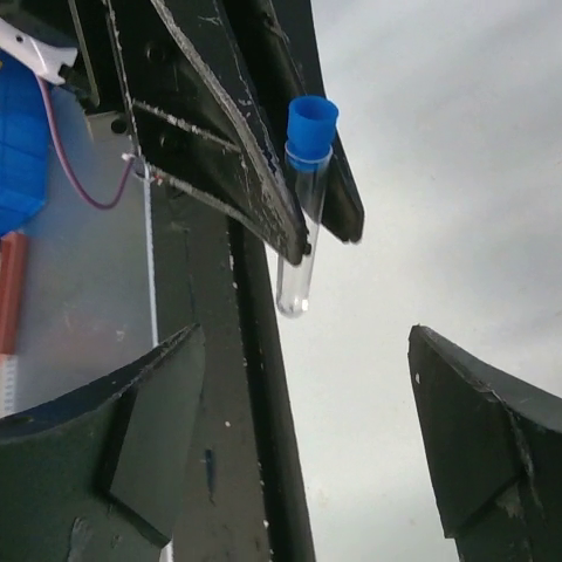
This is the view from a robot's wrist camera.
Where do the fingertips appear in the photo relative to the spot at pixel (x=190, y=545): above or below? Above.
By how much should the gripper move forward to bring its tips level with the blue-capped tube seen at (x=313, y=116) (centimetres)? Approximately 3.1 cm.
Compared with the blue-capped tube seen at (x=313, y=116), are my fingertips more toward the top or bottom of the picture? Bottom.
